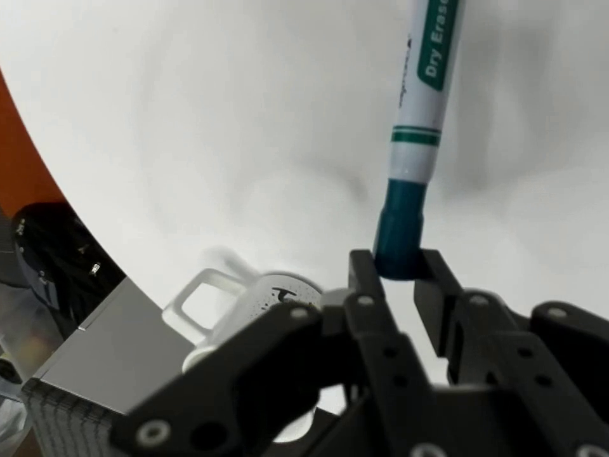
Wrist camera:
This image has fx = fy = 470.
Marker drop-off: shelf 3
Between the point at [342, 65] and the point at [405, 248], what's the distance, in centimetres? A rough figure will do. 13 cm
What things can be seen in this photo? A dry erase marker, a white mug, a black gripper, a white round surface, a grey box-like object and a shiny black item are in view.
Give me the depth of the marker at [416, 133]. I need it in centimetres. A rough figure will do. 16 cm
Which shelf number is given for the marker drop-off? The marker drop-off is shelf 3.
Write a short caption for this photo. Robot gripper at a dry erase marker
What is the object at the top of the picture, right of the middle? A dry erase marker
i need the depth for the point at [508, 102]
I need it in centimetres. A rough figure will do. 24 cm
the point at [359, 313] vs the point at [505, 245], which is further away the point at [505, 245]
